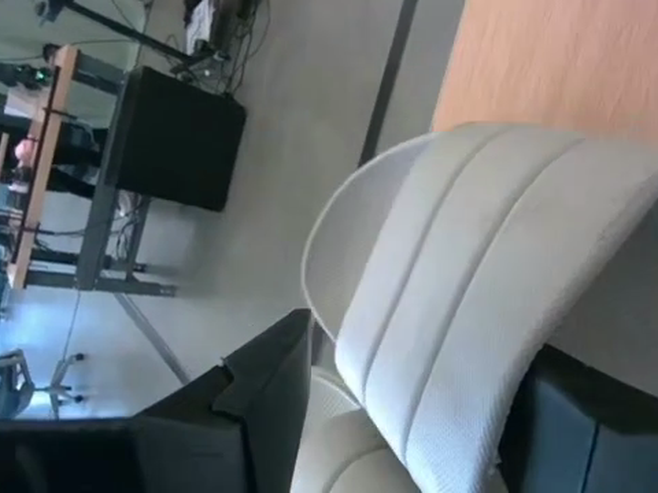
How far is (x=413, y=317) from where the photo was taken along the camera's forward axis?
9.7 centimetres

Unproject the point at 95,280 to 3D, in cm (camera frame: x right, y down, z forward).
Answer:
(-126.6, 18.3, 245.2)

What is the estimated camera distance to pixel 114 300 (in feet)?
11.427

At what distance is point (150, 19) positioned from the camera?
3.618m

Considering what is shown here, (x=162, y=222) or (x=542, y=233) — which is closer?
(x=542, y=233)

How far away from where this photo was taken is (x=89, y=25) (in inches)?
109.37

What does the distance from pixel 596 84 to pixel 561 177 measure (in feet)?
0.304

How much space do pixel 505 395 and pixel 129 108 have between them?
2.333m

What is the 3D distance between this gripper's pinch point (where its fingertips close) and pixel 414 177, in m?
0.038

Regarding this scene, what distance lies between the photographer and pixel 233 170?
7.991 ft

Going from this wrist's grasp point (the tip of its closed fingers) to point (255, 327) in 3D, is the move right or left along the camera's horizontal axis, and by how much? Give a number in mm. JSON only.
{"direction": "left", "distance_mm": 347}

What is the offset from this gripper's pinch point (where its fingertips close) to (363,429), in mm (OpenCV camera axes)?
(-4, 37, 28)

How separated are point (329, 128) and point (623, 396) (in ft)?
6.218

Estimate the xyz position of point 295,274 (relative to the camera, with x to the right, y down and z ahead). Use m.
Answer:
(-0.139, 0.119, 1.887)

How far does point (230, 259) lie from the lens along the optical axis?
2317 mm

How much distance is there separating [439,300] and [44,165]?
8.363 feet

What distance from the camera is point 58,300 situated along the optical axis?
4408 millimetres

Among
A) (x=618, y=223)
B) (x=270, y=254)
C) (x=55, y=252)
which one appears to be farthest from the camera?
(x=55, y=252)

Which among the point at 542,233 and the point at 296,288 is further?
the point at 296,288

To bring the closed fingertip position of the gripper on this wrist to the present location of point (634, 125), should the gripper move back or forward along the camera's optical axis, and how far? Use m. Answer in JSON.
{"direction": "forward", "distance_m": 0.029}

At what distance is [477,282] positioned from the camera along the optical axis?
86 millimetres

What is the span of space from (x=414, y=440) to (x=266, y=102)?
2379 millimetres

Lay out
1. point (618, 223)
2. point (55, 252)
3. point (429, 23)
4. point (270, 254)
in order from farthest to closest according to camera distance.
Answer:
point (55, 252) > point (270, 254) > point (429, 23) > point (618, 223)

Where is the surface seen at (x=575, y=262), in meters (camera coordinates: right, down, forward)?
(0.042, 0.003, 0.073)

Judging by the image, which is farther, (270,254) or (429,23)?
(270,254)

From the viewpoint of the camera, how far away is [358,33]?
1845 millimetres

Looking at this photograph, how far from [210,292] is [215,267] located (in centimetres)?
13.8
